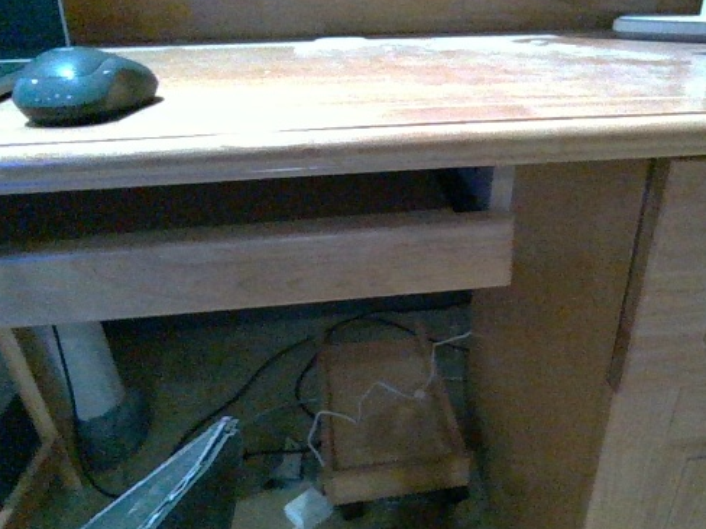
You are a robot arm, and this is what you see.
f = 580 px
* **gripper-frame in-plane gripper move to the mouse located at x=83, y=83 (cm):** left by 20.3, up by 2.0
